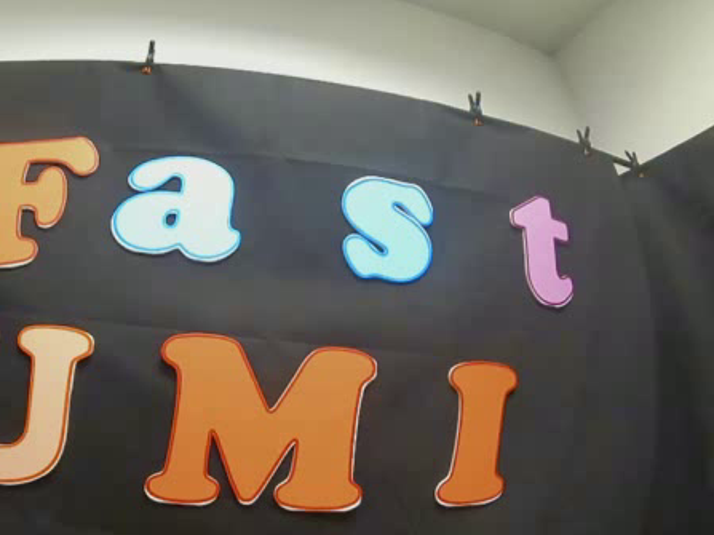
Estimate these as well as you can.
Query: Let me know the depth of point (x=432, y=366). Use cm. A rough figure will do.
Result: It's about 89 cm away.
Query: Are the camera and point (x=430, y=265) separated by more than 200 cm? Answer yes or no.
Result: no
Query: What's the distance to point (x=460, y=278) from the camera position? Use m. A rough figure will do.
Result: 0.99 m.
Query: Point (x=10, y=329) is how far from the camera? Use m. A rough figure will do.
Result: Around 0.68 m.
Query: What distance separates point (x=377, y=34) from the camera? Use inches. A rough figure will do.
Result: Approximately 96 in.
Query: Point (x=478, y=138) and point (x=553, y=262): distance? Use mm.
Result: It comes to 374 mm.
